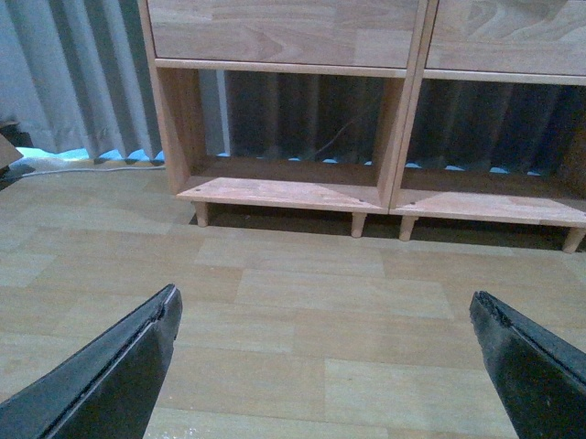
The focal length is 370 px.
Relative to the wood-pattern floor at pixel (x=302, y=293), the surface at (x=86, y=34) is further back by 26.2 cm.
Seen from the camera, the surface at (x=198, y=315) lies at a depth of 80.2 cm.
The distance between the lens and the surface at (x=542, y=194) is 108.4 cm.
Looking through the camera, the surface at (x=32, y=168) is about 134.7 cm away.
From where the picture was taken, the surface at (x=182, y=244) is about 101.0 cm away.
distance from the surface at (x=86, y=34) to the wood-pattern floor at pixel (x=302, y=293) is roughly 104.6 cm
